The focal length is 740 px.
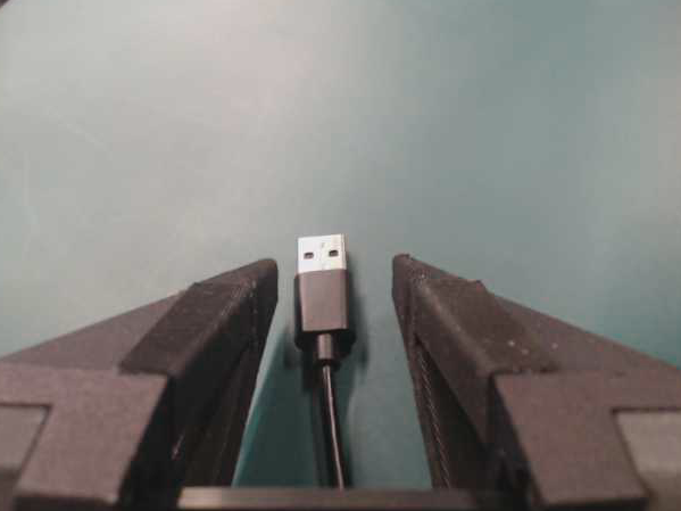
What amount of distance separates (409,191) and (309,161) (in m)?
0.027

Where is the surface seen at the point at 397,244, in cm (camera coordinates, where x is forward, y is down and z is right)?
(15.8, -0.2, 1.2)

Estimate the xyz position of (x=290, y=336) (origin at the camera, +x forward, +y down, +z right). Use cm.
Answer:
(16.4, 1.8, -1.1)

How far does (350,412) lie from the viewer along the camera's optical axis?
0.461 ft

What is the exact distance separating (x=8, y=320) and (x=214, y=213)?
5.0 cm

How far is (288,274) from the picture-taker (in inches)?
6.46

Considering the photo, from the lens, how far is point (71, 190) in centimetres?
18.2

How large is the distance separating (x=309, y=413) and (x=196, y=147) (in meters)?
0.079

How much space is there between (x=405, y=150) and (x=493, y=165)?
0.069 feet

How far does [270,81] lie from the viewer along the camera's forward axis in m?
0.198

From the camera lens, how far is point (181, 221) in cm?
17.5

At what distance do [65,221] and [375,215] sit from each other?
74 mm

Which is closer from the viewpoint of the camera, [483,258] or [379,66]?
[483,258]

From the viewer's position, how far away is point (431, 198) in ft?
0.541

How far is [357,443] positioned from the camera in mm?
132

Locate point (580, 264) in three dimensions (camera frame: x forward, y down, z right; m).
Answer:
(0.149, 0.002, 0.049)

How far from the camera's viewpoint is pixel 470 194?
16.4 cm

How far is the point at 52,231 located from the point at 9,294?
0.019m

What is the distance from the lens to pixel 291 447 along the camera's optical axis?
0.139 m
